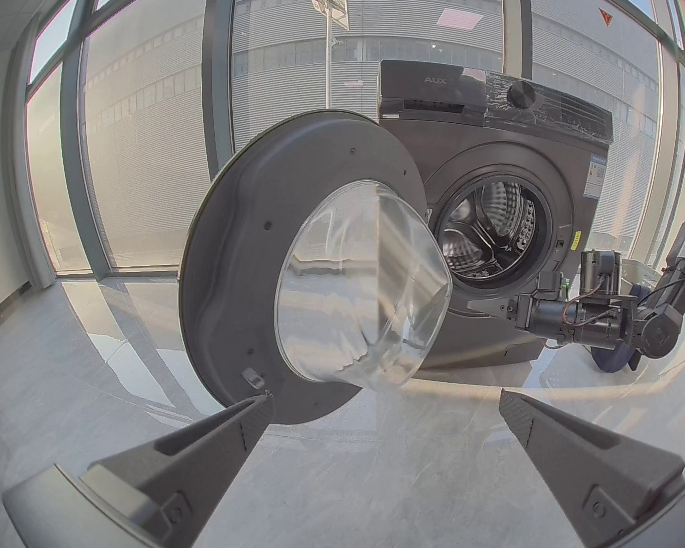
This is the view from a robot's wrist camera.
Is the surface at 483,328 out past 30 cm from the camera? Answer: yes
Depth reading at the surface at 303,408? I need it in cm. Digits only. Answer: 30.3
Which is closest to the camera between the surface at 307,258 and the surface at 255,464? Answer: surface at 307,258
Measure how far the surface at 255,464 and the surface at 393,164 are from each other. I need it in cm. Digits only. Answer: 73.1
